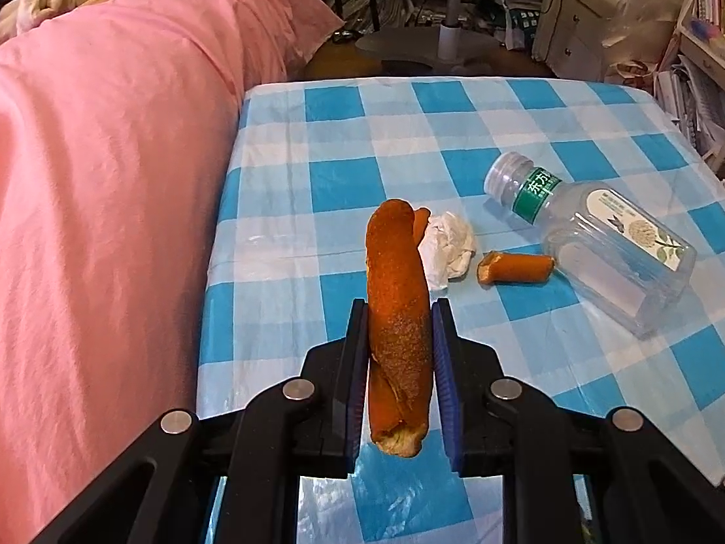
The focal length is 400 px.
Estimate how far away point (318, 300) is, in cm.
24.3
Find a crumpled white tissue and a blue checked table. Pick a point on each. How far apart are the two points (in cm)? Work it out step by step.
Crumpled white tissue: pixel (449, 243), depth ~ 26.3 cm
Blue checked table: pixel (594, 126), depth ~ 39.2 cm
Gap in the image plane ~ 21.2 cm
Depth gap = 39.2 - 26.3 = 12.9 cm
Straight-line distance = sqrt(gap in the image plane**2 + depth gap**2) = sqrt(21.2**2 + 12.9**2) = 24.8 cm
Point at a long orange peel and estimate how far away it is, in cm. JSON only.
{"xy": [394, 301], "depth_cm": 11.4}
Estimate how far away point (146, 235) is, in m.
0.23
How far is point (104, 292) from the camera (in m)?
0.19
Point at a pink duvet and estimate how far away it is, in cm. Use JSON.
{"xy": [58, 211], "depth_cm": 20.4}
